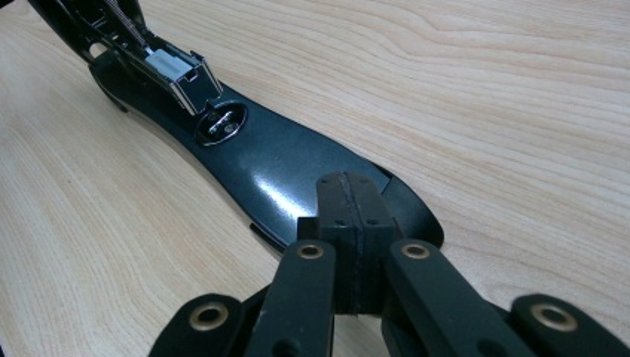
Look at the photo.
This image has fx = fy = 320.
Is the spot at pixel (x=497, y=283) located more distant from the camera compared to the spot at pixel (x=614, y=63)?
No.
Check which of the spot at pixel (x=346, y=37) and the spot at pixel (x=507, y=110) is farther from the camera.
The spot at pixel (x=346, y=37).
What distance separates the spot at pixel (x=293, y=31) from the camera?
Approximately 213 mm.
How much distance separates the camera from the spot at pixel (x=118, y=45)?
Approximately 163 mm.
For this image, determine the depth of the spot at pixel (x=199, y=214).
Approximately 148 mm.
